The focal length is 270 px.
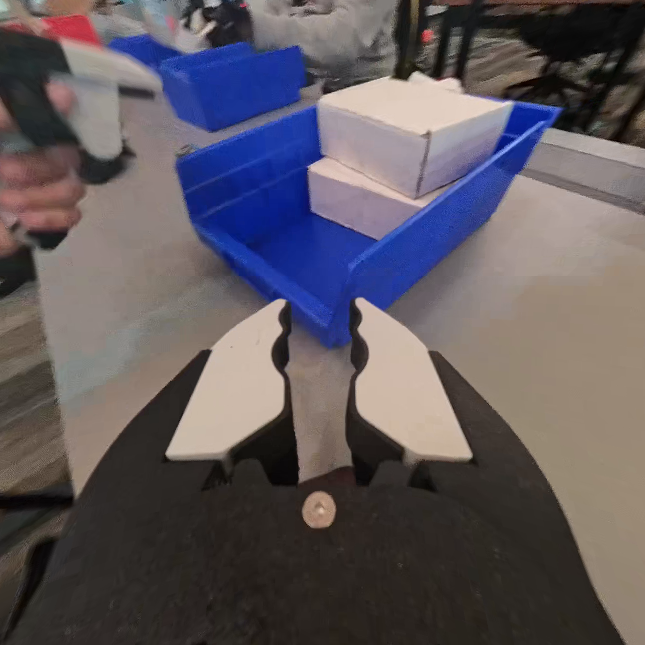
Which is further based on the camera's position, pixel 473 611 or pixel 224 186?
pixel 224 186

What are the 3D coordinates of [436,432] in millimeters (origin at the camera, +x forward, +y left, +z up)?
(67, -28, -27)

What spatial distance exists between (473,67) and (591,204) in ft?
13.95

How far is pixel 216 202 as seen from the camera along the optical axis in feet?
0.92

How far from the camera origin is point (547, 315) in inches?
9.21

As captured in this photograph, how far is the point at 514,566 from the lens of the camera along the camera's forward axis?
0.04 meters

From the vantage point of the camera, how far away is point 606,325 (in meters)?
0.22

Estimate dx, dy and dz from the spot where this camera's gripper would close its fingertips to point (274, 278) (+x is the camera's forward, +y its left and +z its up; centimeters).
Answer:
(7.2, 3.7, 2.5)

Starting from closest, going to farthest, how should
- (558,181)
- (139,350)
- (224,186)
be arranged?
(139,350)
(224,186)
(558,181)

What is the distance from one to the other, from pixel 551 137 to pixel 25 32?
24.46 inches

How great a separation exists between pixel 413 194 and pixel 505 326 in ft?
0.47

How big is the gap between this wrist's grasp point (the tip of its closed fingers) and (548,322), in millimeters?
211

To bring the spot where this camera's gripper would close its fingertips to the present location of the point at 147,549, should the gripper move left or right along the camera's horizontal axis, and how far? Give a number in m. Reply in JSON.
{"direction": "left", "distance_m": 0.028}

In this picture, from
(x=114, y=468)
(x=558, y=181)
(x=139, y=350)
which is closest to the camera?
(x=114, y=468)

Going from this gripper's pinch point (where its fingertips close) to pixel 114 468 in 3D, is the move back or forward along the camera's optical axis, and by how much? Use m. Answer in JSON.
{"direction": "back", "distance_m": 0.084}

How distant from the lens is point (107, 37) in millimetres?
1338

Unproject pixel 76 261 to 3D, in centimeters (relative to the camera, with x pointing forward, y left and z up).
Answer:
(33.4, 30.3, 7.5)

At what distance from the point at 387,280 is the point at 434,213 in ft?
0.17

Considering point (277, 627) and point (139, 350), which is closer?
point (277, 627)

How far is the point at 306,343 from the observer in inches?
9.28

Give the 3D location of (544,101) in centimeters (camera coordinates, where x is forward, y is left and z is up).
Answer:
(214.6, -175.7, 175.2)

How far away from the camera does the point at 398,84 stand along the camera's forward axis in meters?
0.30

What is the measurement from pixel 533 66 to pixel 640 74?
1303mm

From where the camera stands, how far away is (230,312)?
264 mm

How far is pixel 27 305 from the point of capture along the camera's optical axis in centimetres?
126.9

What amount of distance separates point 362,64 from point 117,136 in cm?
99.0

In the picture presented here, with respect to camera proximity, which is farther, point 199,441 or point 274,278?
point 274,278
